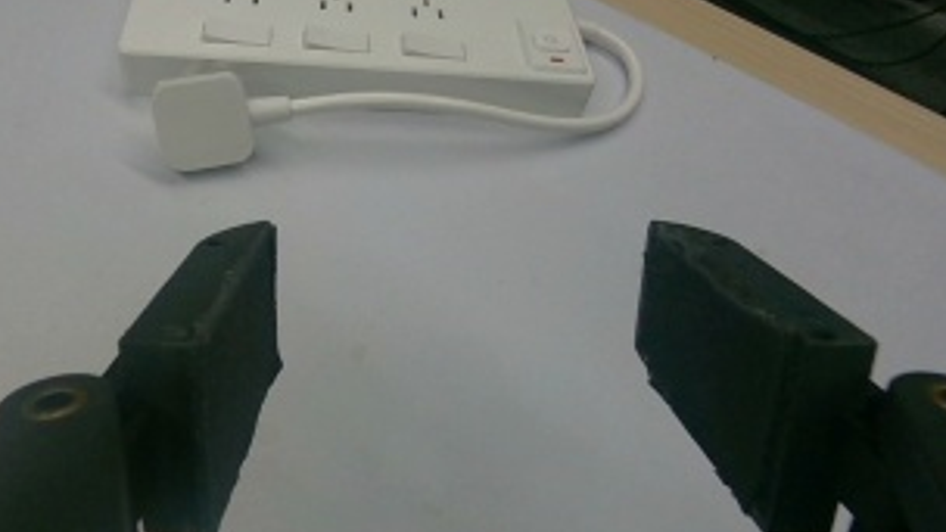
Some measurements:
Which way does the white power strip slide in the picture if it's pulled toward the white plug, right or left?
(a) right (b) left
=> (b) left
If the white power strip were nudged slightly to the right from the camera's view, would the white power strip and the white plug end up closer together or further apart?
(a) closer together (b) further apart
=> (b) further apart
